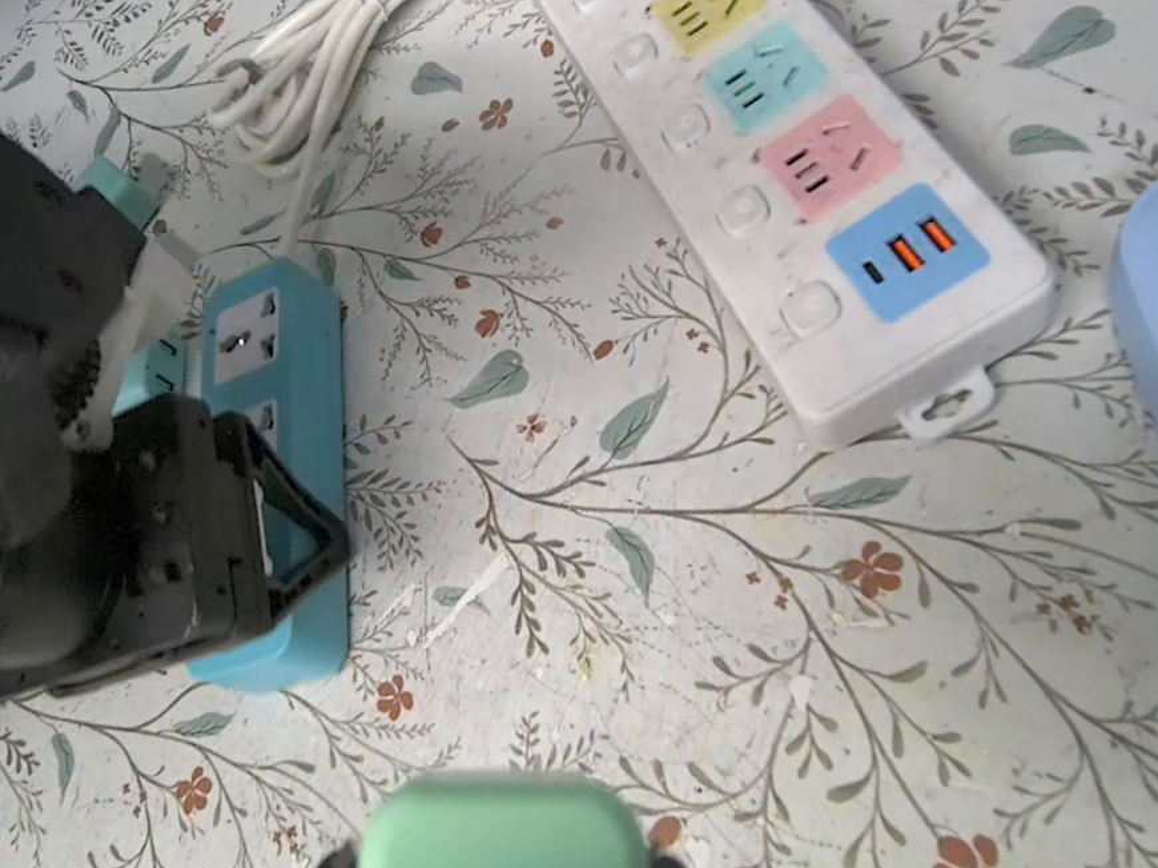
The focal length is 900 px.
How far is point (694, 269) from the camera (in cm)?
32.9
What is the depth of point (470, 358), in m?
0.356
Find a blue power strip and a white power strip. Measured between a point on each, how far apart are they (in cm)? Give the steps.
Blue power strip: pixel (265, 350), depth ≈ 36.3 cm
White power strip: pixel (877, 277), depth ≈ 26.6 cm
Offset across the image ≈ 20.8 cm
Depth offset = 36.3 − 26.6 = 9.7 cm
Total distance = √(offset across the image² + depth offset²) = √(20.8² + 9.7²) = 23.0 cm
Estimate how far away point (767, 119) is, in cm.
30.3
